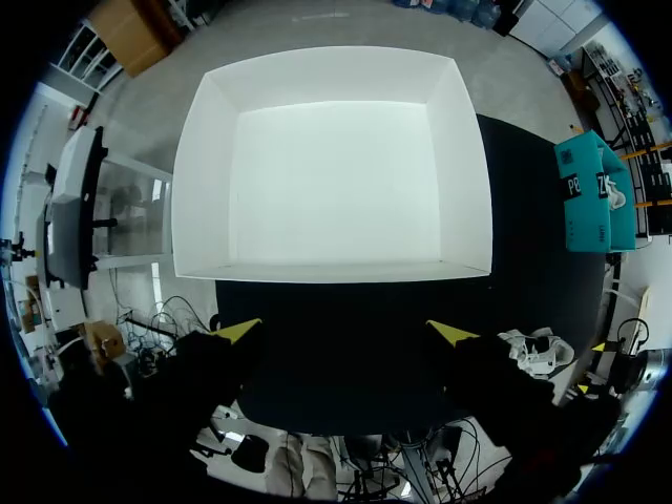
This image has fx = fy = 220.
- Which object, the spot at pixel (x=314, y=225) or the white box seen at (x=201, y=179), has more distance to the camera?
- The spot at pixel (x=314, y=225).
- Distance from the spot at pixel (x=314, y=225) to the white box seen at (x=201, y=179), in centimeters? No need to be exact.
- 19 cm.
- Compare the depth of the spot at pixel (x=173, y=236) and the spot at pixel (x=407, y=265); which is closer to the camera?
- The spot at pixel (x=173, y=236).
- From the camera, how far is the spot at pixel (x=412, y=62), in centimeters? No need to be exact.
- 24 cm.
- How far away from the viewer does the spot at pixel (x=371, y=154) sit, in centimeters? No need to be exact.
- 35 cm.
- Can you tell how far the spot at pixel (x=288, y=174) is from the camera, in centimeters? No need to be exact.
- 35 cm.
